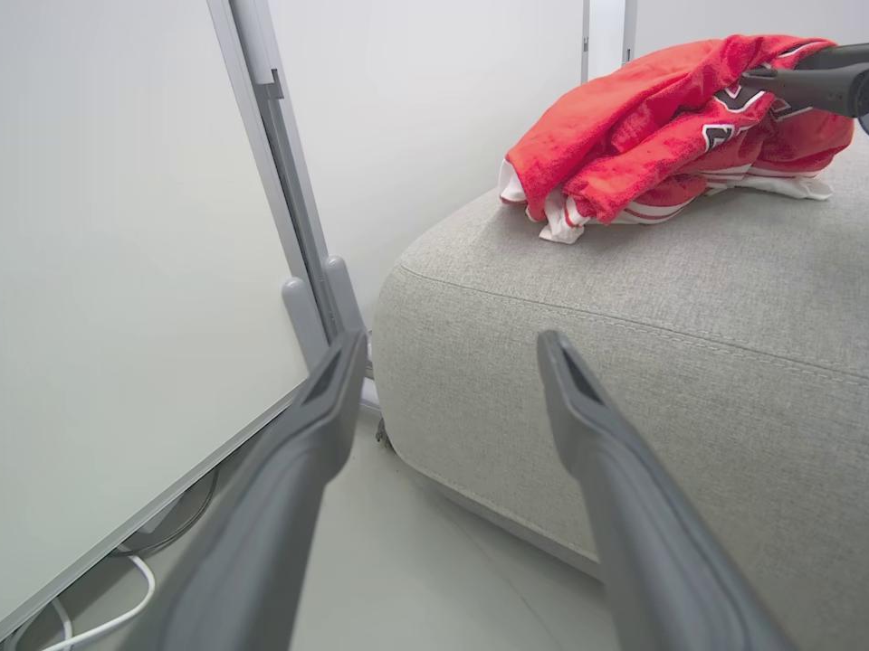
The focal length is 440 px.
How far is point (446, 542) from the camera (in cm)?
53.5
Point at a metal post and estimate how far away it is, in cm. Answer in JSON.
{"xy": [284, 199], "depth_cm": 60.8}
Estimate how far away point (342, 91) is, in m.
0.647
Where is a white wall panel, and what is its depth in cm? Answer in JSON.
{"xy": [69, 226], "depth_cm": 40.9}
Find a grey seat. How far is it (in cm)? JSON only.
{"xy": [791, 316], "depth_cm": 25.6}
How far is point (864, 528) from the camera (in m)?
0.229
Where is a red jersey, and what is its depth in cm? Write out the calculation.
Location: (637, 136)
Edges: (658, 49), (684, 206)
Apparent size = sqrt((684 - 658)**2 + (206 - 49)**2) = 159 px
Real size ~ 12.2 cm
Depth = focal length * real size / apparent size = 440 * 12.2 / 159 = 33.8 cm
